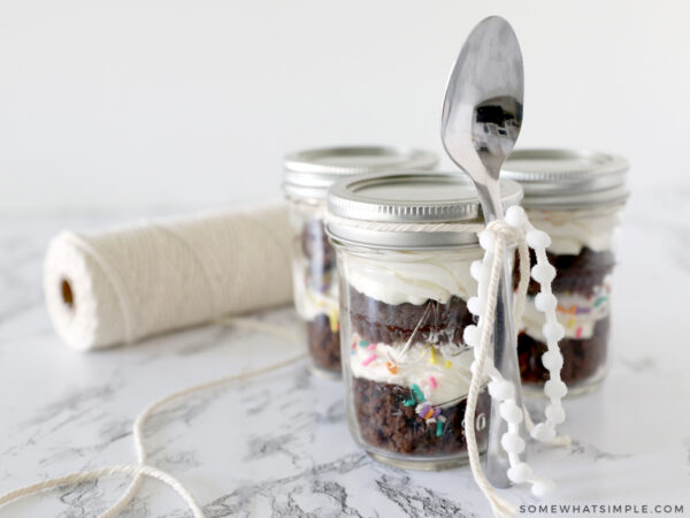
- What would a ruler say the silver metal jar lid at (407,208) is, lengthwise?
- around 6.8 cm
- Need to know how long the silver spoon at (482,158) is before moving on.
- Around 16.2 cm, longest side.
- In the real world, how long is the glass jar at (407,313)?
- It's 10.7 cm long.
- So how far away from us is the glass jar at (407,313) in this picture?
- That's 45.3 cm.
- How wide is the wound twine at (166,275), so I know how far to open the claw?
- Just about 5.4 cm.
